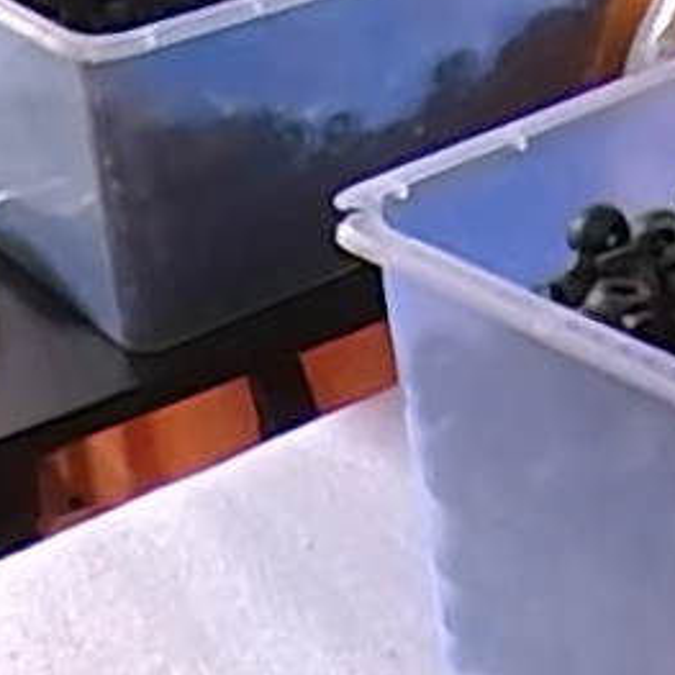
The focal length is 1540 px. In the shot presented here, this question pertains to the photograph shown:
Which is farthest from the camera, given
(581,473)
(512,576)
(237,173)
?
(237,173)

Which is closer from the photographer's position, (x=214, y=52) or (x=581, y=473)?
(x=581, y=473)

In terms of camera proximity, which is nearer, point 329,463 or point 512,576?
point 512,576

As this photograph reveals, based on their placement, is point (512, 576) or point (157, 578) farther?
point (157, 578)

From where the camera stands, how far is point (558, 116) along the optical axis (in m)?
0.43

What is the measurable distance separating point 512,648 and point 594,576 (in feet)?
0.17

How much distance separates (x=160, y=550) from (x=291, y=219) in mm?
175

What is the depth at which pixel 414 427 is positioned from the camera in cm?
40.5

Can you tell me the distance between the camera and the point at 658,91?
17.79 inches

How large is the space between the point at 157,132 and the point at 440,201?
0.18 meters

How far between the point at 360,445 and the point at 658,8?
182 mm

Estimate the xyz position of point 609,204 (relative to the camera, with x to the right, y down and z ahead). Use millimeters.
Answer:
(76, -38, 439)

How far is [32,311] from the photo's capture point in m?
0.64

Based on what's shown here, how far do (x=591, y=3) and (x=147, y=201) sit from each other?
218mm

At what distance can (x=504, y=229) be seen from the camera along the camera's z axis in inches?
16.39

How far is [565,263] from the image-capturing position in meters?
0.43

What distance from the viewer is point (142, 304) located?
0.60m

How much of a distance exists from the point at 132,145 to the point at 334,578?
0.571 ft

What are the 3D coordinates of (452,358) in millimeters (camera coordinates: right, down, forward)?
(28, 5, 380)

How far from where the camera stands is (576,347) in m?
0.33

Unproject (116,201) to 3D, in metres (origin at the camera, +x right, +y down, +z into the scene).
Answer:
(-0.081, -0.050, 0.563)

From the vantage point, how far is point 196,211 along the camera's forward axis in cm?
59.1

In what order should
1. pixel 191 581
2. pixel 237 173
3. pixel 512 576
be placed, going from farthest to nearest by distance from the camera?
pixel 237 173 → pixel 191 581 → pixel 512 576
